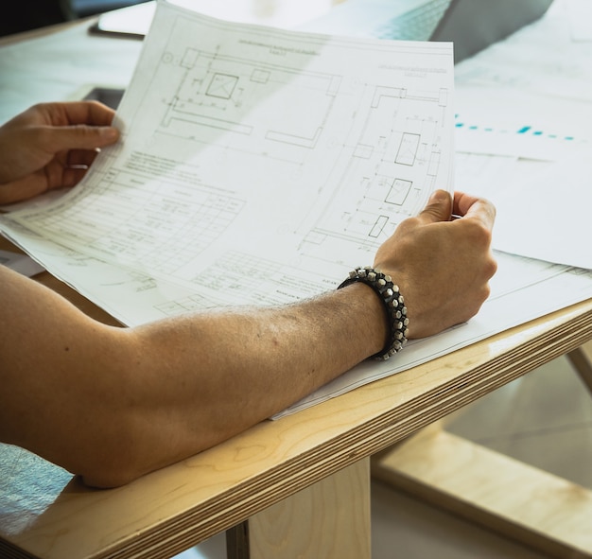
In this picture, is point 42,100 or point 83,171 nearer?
point 83,171

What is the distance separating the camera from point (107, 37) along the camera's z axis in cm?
175

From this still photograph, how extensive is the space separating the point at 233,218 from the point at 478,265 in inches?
11.6

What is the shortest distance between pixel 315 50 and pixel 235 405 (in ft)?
1.64

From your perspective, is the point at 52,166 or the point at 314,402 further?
the point at 52,166

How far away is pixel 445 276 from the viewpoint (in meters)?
0.75

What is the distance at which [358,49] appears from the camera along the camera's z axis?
3.08 feet

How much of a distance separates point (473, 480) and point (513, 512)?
107 mm

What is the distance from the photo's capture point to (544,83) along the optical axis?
4.27 ft

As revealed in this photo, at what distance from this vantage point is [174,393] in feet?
2.00

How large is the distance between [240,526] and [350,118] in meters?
0.44

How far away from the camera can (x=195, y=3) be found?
1.82 m

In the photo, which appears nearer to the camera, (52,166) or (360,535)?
(360,535)

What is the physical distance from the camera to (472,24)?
1416mm

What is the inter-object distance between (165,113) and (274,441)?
567 millimetres

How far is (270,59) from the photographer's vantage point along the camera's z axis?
1009 millimetres

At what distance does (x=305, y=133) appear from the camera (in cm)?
93

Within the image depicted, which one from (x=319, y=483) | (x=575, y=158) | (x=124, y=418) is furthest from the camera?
(x=575, y=158)

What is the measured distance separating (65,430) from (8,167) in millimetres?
597

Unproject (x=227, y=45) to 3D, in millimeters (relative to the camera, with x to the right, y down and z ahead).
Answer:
(-86, -294, 1059)

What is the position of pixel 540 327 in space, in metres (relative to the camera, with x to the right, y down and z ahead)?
(0.21, 0.04, 0.73)

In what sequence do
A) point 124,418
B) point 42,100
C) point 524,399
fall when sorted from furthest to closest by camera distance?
point 524,399 → point 42,100 → point 124,418

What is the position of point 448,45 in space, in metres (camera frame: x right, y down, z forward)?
(0.16, -0.24, 0.86)
